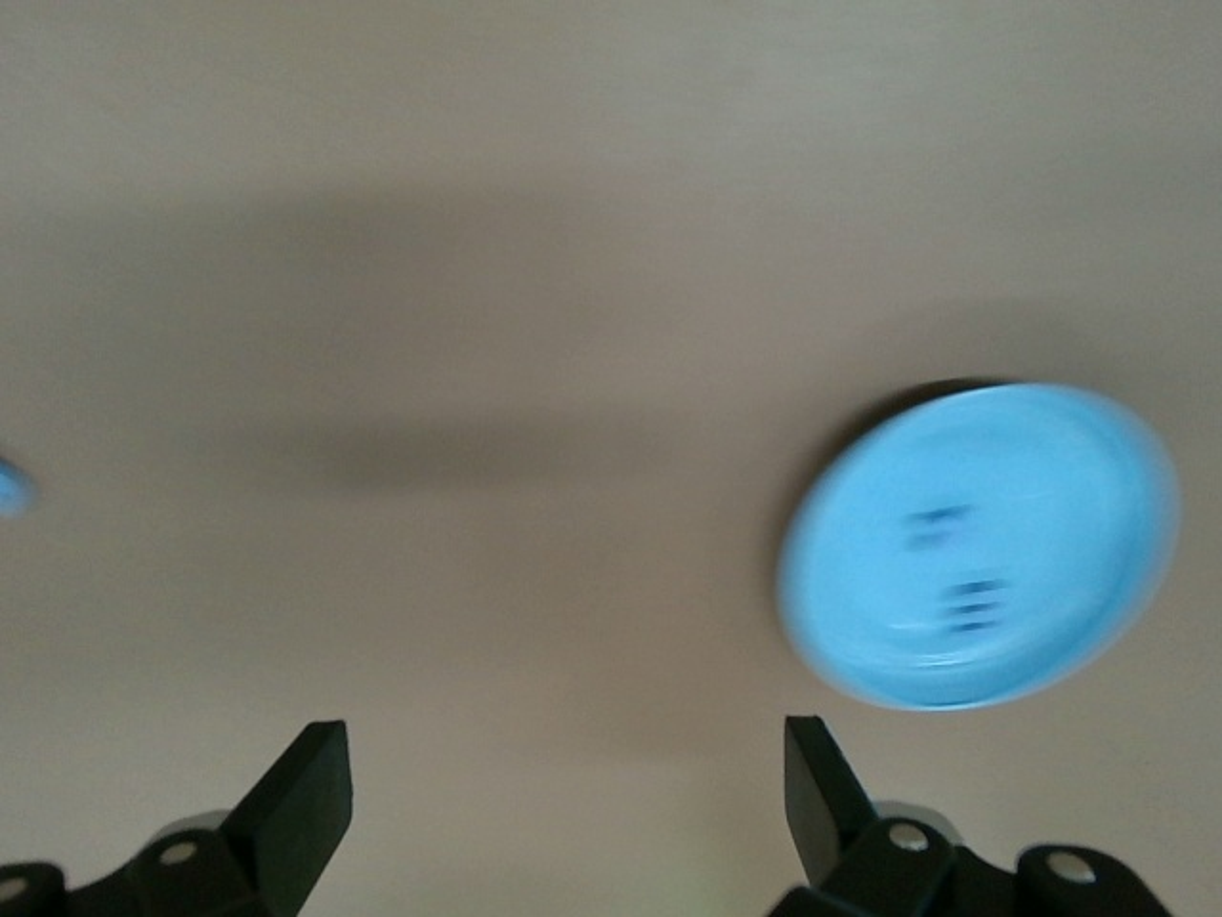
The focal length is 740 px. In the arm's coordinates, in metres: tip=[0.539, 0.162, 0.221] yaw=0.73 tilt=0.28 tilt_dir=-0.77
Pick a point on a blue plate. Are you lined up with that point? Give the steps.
Blue plate: at (986, 539)
Going straight down, the gripper lands at: (578, 408)
Gap right in the picture: about 0.221 m
Gap up in the picture: about -0.080 m
Picture right, in the arm's axes = (cos(yaw), sin(yaw)) = (cos(0.73), sin(0.73)) = (0.745, 0.667)
Picture up, in the arm's axes = (-sin(yaw), cos(yaw)) = (-0.667, 0.745)
Move = gap right * picture right + gap up * picture up = 0.221 * (0.745, 0.667) + (-0.080) * (-0.667, 0.745) = (0.218, 0.088) m
Target = tip + move = (0.539, 0.162) + (0.218, 0.088) = (0.757, 0.250) m
Length of the move = sqrt(0.218^2 + 0.088^2) = 0.235 m
Lined up (within 0.02 m)? 0.235 >= 0.02, so no
